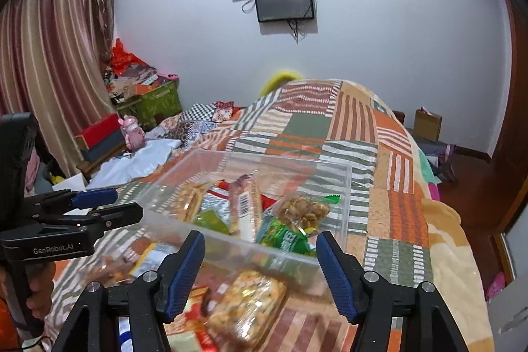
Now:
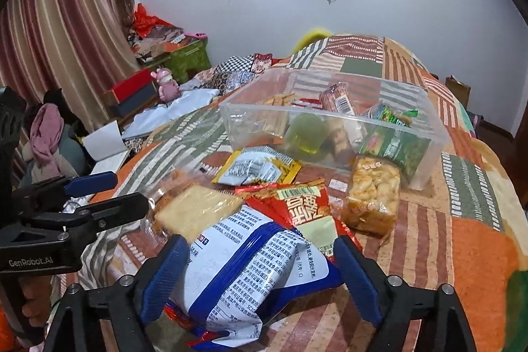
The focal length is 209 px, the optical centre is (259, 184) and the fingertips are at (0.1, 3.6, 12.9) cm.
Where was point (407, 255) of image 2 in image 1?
out of view
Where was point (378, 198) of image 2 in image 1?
[240, 322]
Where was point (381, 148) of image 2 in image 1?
[265, 263]
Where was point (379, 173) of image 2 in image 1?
[251, 293]
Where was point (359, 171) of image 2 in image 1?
[232, 289]
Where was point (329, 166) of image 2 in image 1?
[227, 266]
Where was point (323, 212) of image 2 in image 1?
[190, 325]
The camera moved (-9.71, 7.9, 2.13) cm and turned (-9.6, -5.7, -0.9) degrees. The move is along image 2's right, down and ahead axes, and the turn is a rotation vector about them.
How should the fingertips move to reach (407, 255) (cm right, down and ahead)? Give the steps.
Same point in image 1: out of view, so can't triangulate
Estimated depth ≈ 12.9 cm
Right of the camera ≈ 12.0 cm
Down from the camera ≈ 5.7 cm
From the fingertips = (right, down, depth) - fingertips = (12.0, 5.7, 12.9) - (0.1, 3.6, 12.9) = (11.9, 2.1, 0.0) cm
Between the fingers? no
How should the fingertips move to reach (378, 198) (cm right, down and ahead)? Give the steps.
Same point in image 1: (240, 322)
Lens distortion: too large to triangulate
Estimated depth ≈ 14.5 cm
Right of the camera ≈ 9.4 cm
Down from the camera ≈ 1.1 cm
From the fingertips = (right, down, depth) - fingertips = (9.4, 1.1, 14.5) - (0.1, 3.6, 12.9) = (9.3, -2.5, 1.6) cm
Between the fingers? no
